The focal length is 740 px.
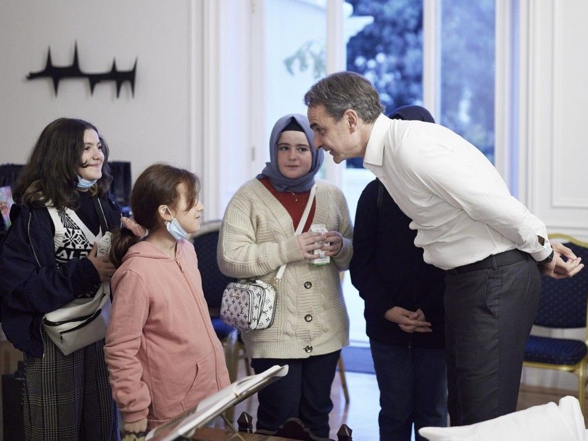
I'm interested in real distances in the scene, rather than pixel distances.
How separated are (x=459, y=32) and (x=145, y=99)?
7.53ft

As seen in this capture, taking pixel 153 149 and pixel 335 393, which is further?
pixel 153 149

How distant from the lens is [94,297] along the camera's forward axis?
2589 mm

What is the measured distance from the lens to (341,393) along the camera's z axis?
4.52 meters

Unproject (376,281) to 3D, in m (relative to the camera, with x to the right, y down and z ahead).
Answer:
(0.30, 0.22, 2.67)

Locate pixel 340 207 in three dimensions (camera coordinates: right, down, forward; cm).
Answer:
(18, -5, 290)

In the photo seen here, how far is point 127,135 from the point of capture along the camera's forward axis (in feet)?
18.2

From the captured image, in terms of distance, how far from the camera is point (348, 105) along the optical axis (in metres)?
2.26

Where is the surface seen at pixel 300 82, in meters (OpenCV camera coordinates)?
(0.05, -1.01, 5.41)

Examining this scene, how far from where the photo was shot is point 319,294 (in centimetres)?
273

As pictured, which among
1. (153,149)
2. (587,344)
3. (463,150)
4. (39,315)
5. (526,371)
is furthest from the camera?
(153,149)

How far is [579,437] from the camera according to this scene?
1716 millimetres

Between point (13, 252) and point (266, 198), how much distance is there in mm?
903

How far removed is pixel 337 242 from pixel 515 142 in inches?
95.9

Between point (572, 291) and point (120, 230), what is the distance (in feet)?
8.91

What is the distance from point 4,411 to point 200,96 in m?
2.73

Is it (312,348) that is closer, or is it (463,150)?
(463,150)

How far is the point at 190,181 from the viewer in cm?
239

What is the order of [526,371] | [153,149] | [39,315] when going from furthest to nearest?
[153,149], [526,371], [39,315]

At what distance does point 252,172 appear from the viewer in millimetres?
5531

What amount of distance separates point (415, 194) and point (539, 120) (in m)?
2.57

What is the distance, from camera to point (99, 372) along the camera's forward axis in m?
2.66

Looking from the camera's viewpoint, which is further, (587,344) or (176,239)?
(587,344)
